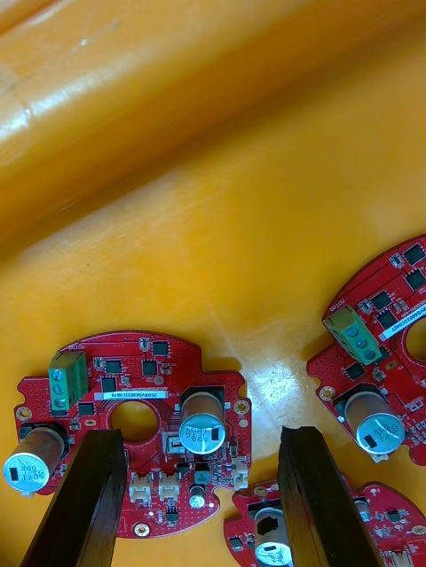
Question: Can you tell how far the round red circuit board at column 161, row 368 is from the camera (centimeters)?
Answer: I'd estimate 13.1 centimeters.

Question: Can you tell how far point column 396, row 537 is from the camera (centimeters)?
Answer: I'd estimate 15.1 centimeters.

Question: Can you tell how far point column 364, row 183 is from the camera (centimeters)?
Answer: I'd estimate 11.4 centimeters.

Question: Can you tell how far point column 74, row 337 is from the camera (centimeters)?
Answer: I'd estimate 13.0 centimeters.

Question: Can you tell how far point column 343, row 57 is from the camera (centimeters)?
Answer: I'd estimate 10.2 centimeters.

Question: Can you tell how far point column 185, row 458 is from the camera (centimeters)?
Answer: I'd estimate 13.9 centimeters.

